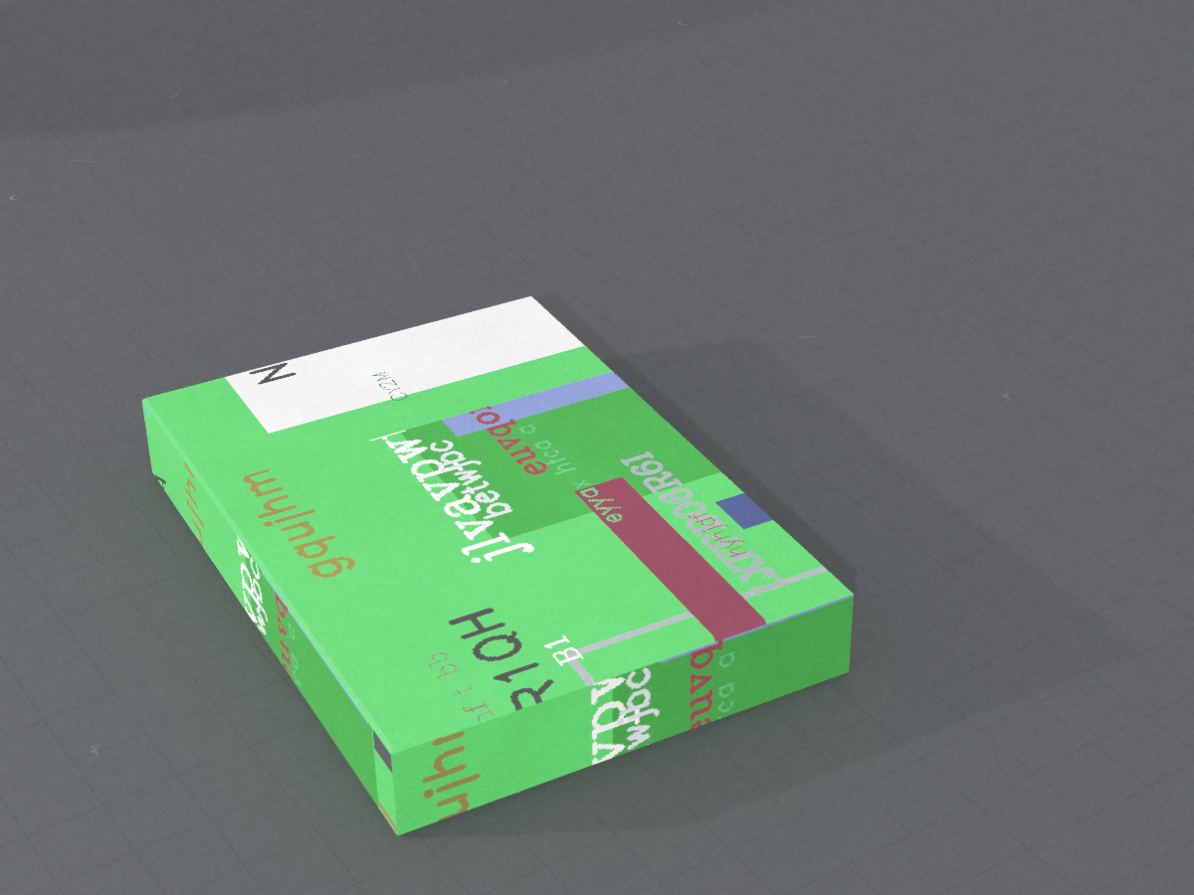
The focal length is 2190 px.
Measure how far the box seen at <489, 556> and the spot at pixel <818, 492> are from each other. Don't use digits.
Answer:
Nine centimetres.
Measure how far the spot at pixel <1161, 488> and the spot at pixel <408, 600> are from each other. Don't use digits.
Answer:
Eighteen centimetres.
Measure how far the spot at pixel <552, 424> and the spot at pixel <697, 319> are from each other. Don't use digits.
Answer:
Nine centimetres.
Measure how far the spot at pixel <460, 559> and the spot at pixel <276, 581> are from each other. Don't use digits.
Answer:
Four centimetres.
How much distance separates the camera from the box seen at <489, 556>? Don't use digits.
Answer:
Forty-three centimetres.
